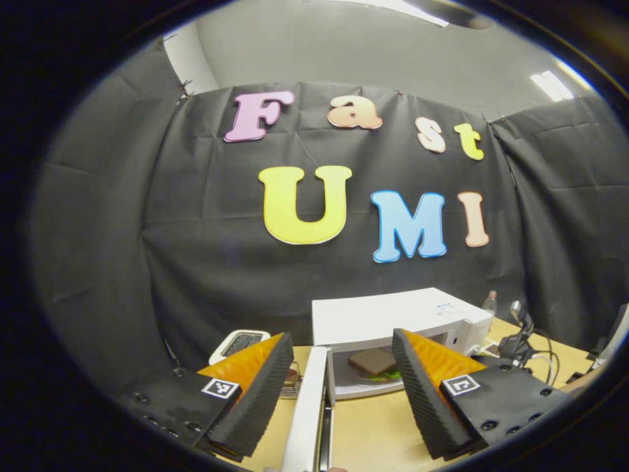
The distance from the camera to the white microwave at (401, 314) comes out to 445 millimeters.
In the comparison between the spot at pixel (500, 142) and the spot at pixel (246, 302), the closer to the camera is the spot at pixel (246, 302).
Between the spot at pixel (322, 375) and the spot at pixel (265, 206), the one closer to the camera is the spot at pixel (322, 375).
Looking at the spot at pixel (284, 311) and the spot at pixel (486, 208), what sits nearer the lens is the spot at pixel (284, 311).
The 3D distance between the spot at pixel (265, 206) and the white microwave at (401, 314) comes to 594 millimeters.
